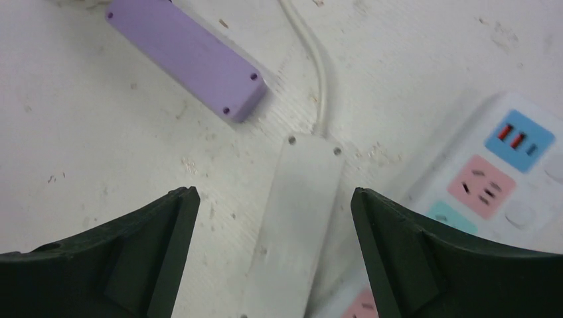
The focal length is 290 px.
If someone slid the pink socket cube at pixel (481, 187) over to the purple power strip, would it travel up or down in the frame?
up
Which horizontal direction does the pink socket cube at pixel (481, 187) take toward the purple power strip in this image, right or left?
left
